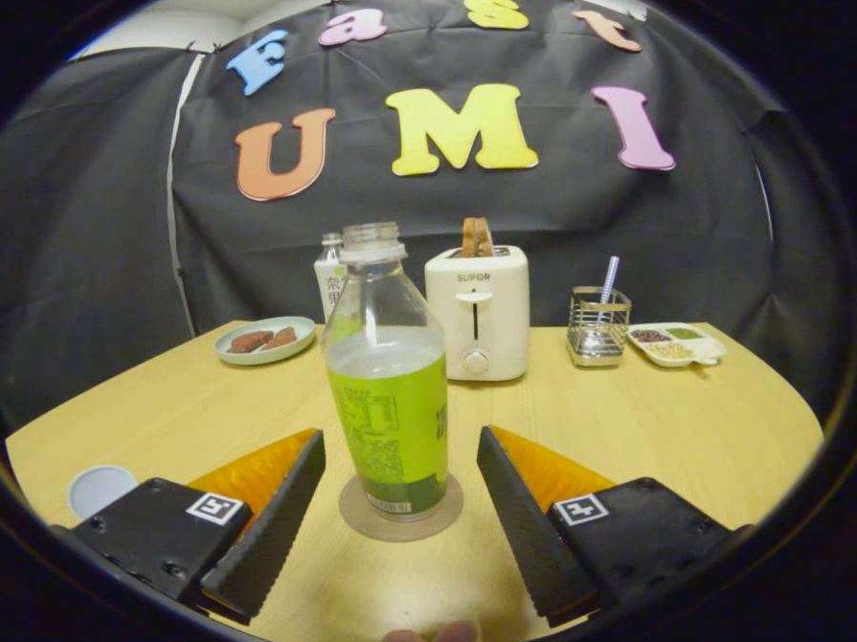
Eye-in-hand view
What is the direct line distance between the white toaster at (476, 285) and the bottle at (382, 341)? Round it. 25 cm.
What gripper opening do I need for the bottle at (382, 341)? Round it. 6 cm.
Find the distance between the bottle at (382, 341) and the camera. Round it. 14 cm.
